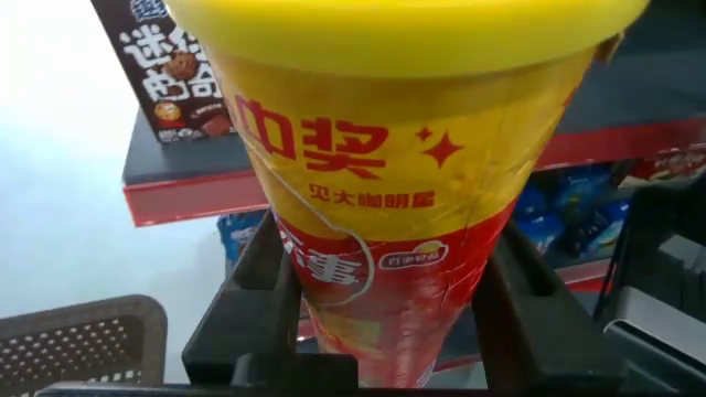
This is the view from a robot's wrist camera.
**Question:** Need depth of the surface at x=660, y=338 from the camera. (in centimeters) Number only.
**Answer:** 35.1

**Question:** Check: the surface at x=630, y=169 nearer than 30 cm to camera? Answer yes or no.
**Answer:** No.

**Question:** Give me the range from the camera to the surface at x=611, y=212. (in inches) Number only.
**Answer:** 25.9

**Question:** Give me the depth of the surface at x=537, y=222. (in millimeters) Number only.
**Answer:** 687

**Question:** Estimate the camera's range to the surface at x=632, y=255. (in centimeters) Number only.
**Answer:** 41.5

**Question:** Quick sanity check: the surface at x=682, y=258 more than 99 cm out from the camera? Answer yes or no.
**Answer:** No.

